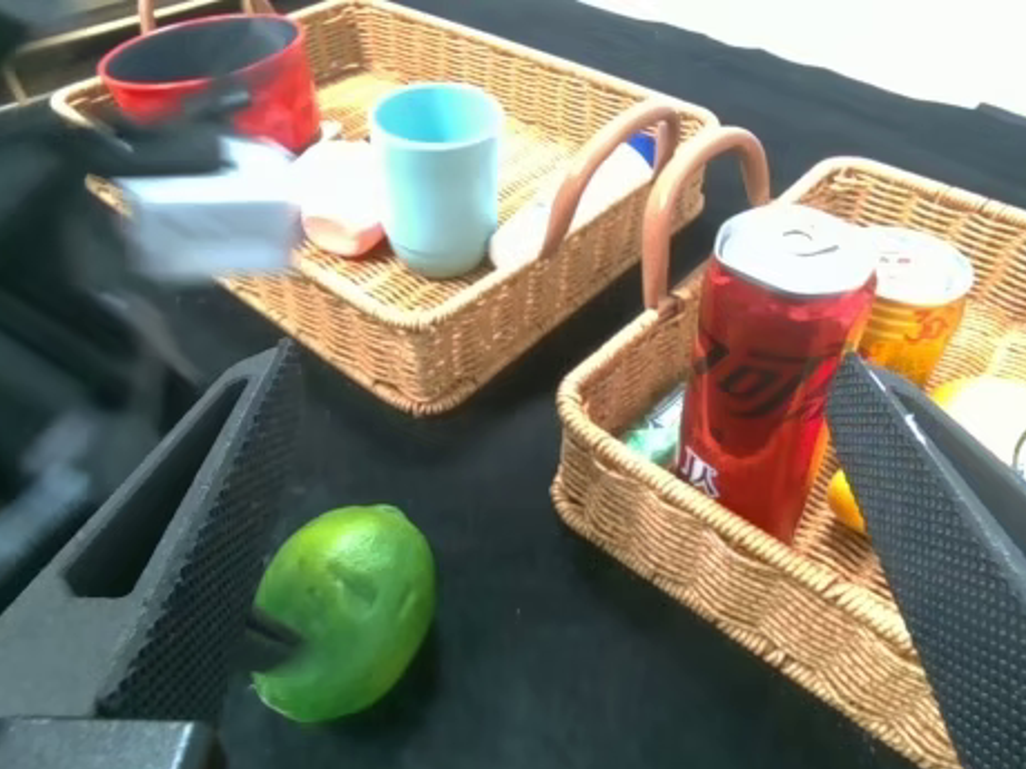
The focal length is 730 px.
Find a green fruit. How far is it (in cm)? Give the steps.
Location: (349, 580)
Edges: (344, 509), (344, 714)
Span in the image = 714 − 509 = 205 px
Actual span ≈ 7.4 cm
Depth = focal length × actual span ÷ span in the image = 730 × 7.4 ÷ 205 = 26.4 cm
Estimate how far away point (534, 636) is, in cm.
30.8
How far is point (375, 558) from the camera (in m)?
0.268
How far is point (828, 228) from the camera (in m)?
0.241
